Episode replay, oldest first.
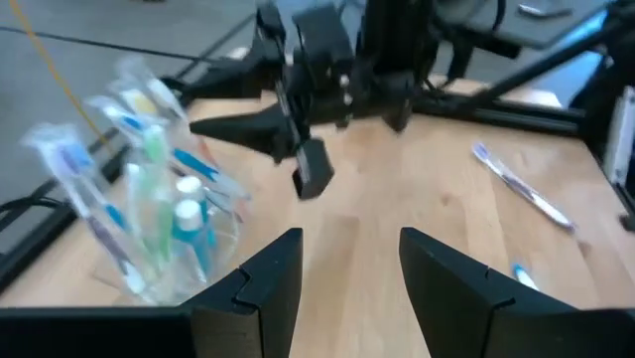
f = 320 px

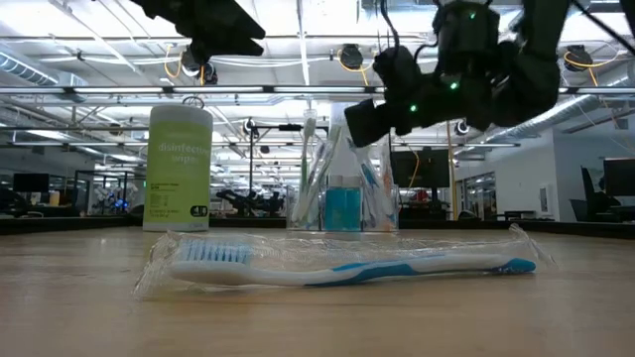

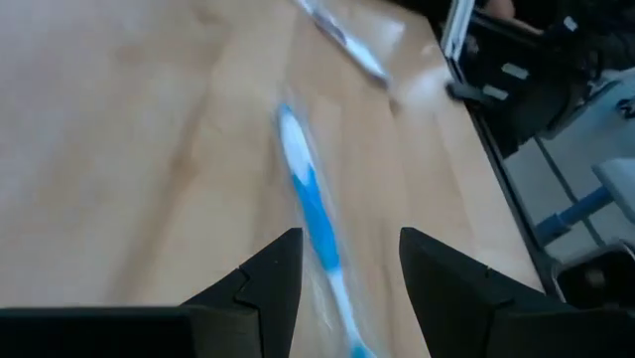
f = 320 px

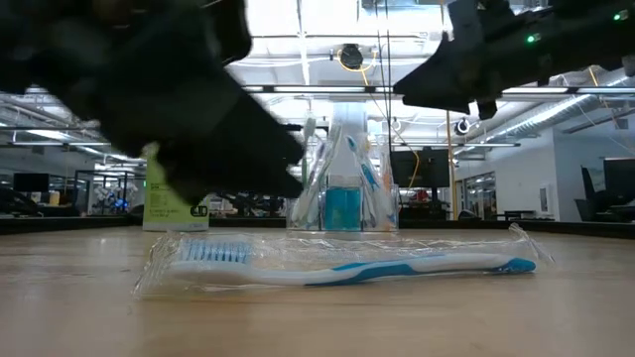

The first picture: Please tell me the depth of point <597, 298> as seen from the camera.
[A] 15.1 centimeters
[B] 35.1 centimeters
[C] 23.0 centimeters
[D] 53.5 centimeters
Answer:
[B] 35.1 centimeters
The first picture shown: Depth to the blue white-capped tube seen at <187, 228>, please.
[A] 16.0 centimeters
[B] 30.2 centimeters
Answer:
[B] 30.2 centimeters
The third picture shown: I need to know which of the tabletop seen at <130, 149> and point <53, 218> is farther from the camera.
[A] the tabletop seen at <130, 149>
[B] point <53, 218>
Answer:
[A] the tabletop seen at <130, 149>
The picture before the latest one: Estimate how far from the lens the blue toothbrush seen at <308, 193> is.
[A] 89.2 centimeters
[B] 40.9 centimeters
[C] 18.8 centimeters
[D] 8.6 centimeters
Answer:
[C] 18.8 centimeters
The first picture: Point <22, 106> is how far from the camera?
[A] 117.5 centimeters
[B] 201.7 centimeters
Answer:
[B] 201.7 centimeters
